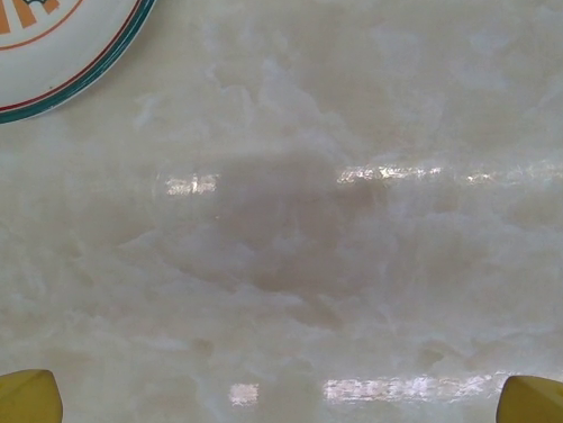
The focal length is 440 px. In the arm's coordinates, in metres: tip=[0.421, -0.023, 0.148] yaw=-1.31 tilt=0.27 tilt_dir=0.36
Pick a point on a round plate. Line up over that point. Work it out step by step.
Round plate: at (21, 34)
Going straight down, the gripper lands at: (286, 254)
Offset right in the image ≈ -0.126 m
Offset up in the image ≈ 0.106 m
Image right, in the arm's axes = (cos(yaw), sin(yaw)) = (cos(-1.31), sin(-1.31)) = (0.258, -0.966)
Image up, in the arm's axes = (-sin(yaw), cos(yaw)) = (0.966, 0.258)
Move = offset right × image right + offset up × image up = -0.126 × (0.258, -0.966) + 0.106 × (0.966, 0.258) = (0.070, 0.149) m
Goal = tip + move = (0.421, -0.023) + (0.070, 0.149) = (0.491, 0.126) m
Length of the move = √(0.070² + 0.149²) = 0.165 m
Lined up before the move (within 0.02 m)? 0.165 ≥ 0.02, so no
